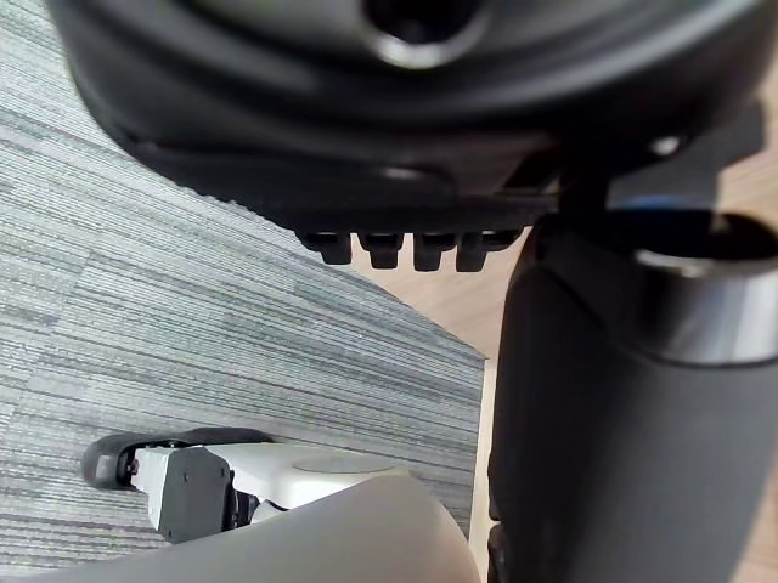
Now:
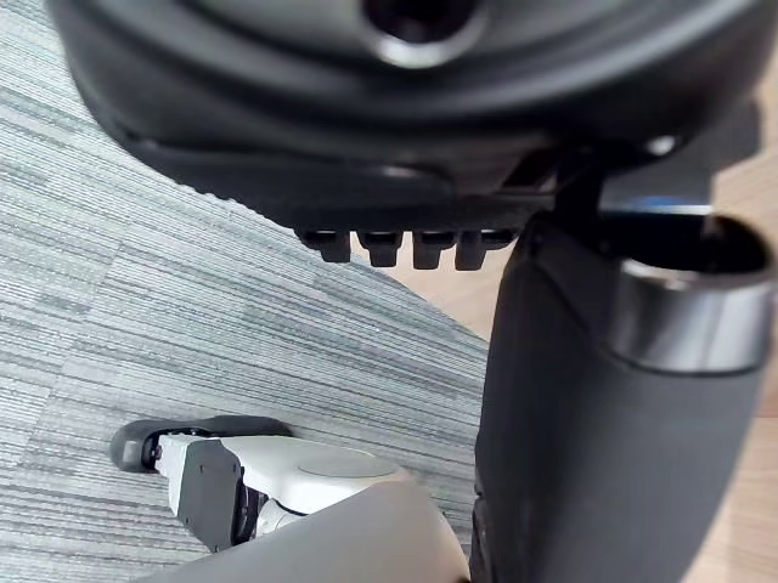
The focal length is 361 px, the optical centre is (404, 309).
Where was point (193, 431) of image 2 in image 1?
[172, 444]
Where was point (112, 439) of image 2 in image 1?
[83, 456]
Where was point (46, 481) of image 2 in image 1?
[11, 505]
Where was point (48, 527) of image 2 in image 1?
[12, 555]
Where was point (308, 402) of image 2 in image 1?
[291, 411]
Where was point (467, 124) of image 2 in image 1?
on the gripper
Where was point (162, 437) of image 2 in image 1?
[138, 451]
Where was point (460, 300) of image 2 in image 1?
[441, 303]
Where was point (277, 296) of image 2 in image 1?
[257, 304]
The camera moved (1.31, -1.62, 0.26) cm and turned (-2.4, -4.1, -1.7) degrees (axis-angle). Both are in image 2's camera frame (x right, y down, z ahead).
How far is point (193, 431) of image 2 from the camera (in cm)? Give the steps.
Match in image 1: (172, 444)
Lens distortion: small
Without the rotation = (172, 444) rotated by (2.4, 4.1, 1.7) degrees = (206, 416)
Parallax in y = 416 - 431 = -15 px
Pixels from centre = 416 - 309 = 107 px
Depth = (focal length · move down - pixels from centre · move ahead) / parallax = (361 · (-1.62) - 107 · 0.26) / (-15) = (-584.82 - 27.82) / (-15) = -612.64 / (-15) = 40.8 cm
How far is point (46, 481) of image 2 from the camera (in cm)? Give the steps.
Match in image 1: (11, 505)
Lens distortion: too large to triangulate
Depth by eye ≈ 37.9 cm
